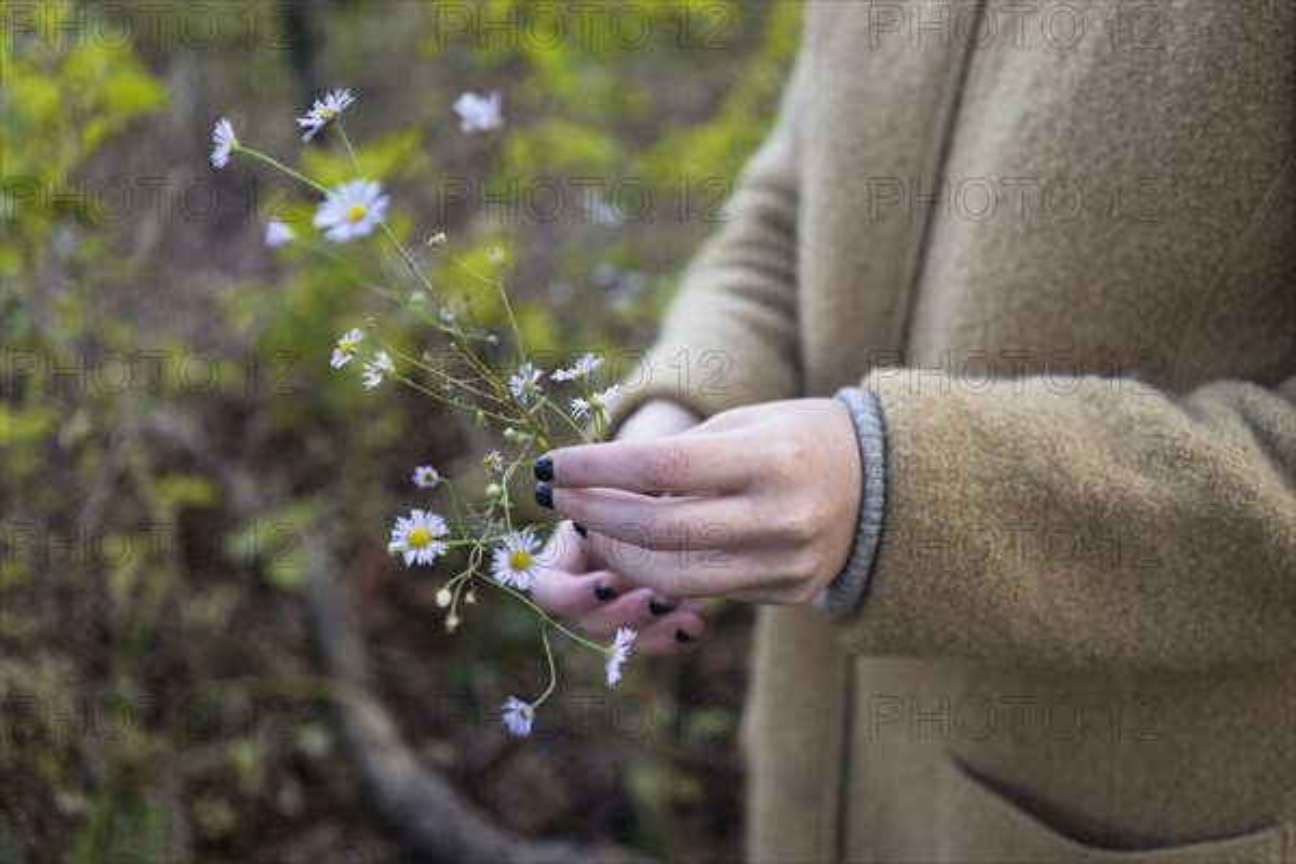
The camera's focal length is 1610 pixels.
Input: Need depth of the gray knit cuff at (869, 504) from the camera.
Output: approximately 70.3 cm
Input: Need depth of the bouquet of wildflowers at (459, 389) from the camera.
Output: approximately 75.1 cm
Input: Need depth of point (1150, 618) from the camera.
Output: approximately 74.0 cm
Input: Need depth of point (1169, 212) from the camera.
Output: approximately 75.6 cm
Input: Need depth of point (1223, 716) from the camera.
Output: approximately 78.6 cm
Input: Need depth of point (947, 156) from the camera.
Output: approximately 85.1 cm
